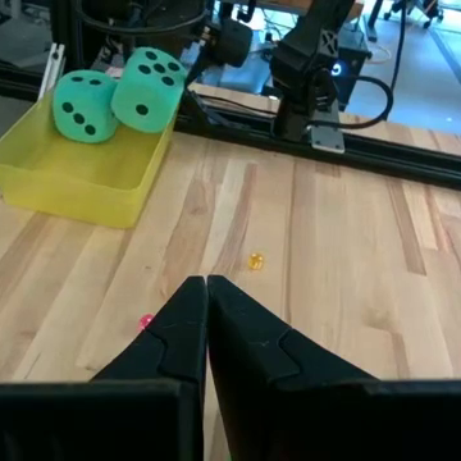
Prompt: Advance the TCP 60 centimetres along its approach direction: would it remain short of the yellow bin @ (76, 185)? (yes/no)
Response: No

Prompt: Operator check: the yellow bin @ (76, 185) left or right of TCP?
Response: Left

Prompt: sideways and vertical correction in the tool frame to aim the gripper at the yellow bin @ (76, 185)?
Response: Left 12.1 centimetres; down 6.2 centimetres

